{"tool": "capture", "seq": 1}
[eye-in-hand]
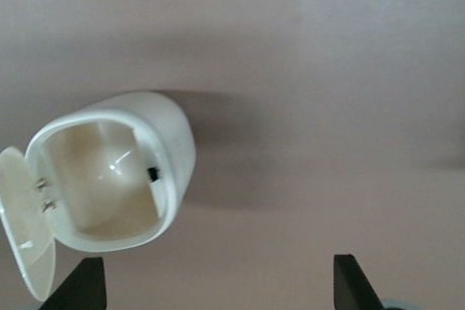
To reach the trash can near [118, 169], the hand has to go left.
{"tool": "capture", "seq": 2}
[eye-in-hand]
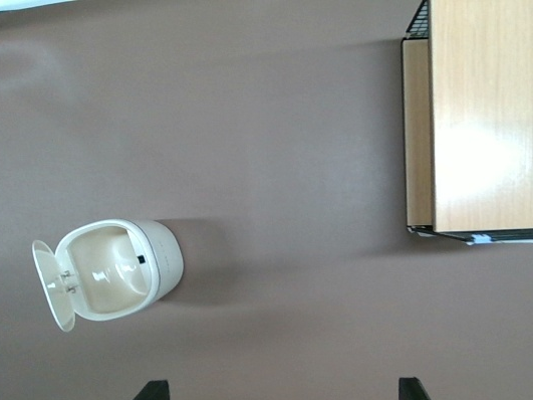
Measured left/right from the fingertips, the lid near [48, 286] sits 301 millimetres left.
